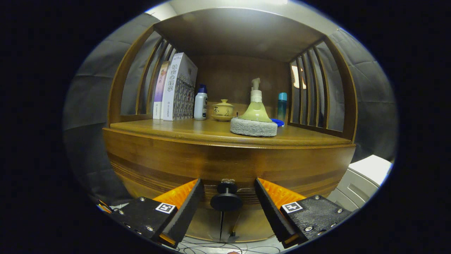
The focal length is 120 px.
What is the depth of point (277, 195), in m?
0.097
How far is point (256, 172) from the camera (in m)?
0.143
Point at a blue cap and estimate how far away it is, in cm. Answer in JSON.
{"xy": [202, 88], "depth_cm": 34.9}
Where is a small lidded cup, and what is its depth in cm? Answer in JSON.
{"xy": [222, 110], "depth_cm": 35.9}
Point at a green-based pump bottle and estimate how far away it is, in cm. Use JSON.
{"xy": [256, 105], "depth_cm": 17.2}
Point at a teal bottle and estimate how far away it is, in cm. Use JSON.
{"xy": [282, 105], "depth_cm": 38.1}
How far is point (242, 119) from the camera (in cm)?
16.7
